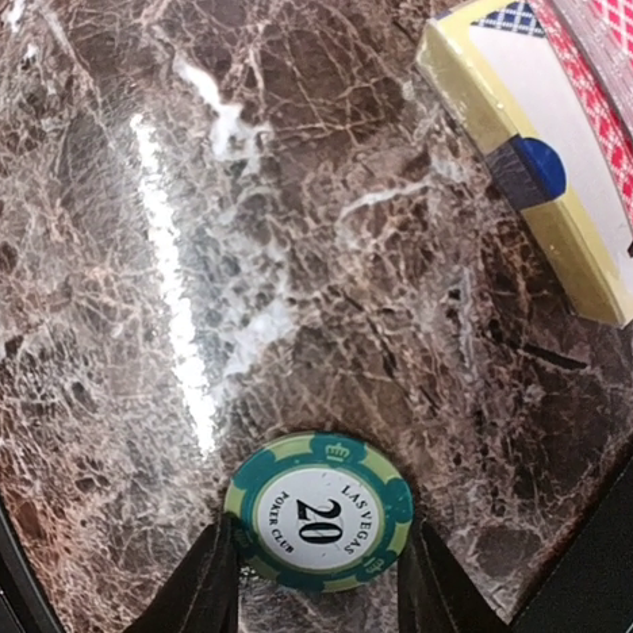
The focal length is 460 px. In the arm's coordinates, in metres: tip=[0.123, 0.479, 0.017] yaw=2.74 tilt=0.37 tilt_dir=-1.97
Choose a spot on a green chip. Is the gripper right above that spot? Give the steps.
Green chip: at (321, 505)
Spot straight below the gripper: (318, 544)
Gap right in the image ≈ 0.001 m
Gap up in the image ≈ 0.011 m
Image right, in the arm's axes = (cos(yaw), sin(yaw)) = (cos(2.74), sin(2.74)) = (-0.920, 0.391)
Image up, in the arm's axes = (-sin(yaw), cos(yaw)) = (-0.391, -0.920)
Move = gap right × image right + gap up × image up = 0.001 × (-0.920, 0.391) + 0.011 × (-0.391, -0.920) = (-0.005, -0.010) m
New position = tip + move = (0.123, 0.479) + (-0.005, -0.010) = (0.118, 0.469) m
Length of the move = √((-0.005)² + (-0.010)²) = 0.011 m
Lined up (within 0.02 m)? 0.011 < 0.02, so yes
